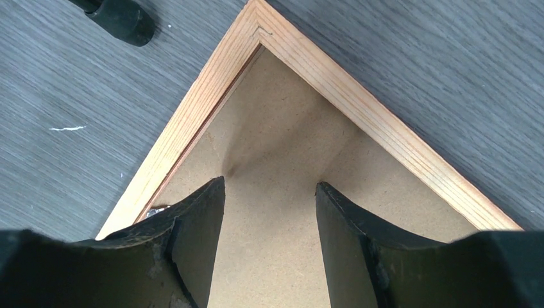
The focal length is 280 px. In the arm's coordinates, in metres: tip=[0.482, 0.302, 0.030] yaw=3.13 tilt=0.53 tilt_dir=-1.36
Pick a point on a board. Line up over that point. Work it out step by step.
Board: at (276, 147)
Going straight down, the gripper lands at: (271, 175)
Offset right in the image ≈ 0.003 m
Offset up in the image ≈ 0.018 m
Image right, in the arm's axes = (cos(yaw), sin(yaw)) = (cos(3.13), sin(3.13)) = (-1.000, 0.012)
Image up, in the arm's axes = (-sin(yaw), cos(yaw)) = (-0.012, -1.000)
Move = offset right · image right + offset up · image up = 0.003 · (-1.000, 0.012) + 0.018 · (-0.012, -1.000) = (-0.003, -0.018) m
New position = tip + move = (0.482, 0.302) + (-0.003, -0.018) = (0.479, 0.284) m
Distance to move = √((-0.003)² + (-0.018)²) = 0.018 m
Lined up to begin with (within 0.02 m)? 0.018 < 0.02, so yes
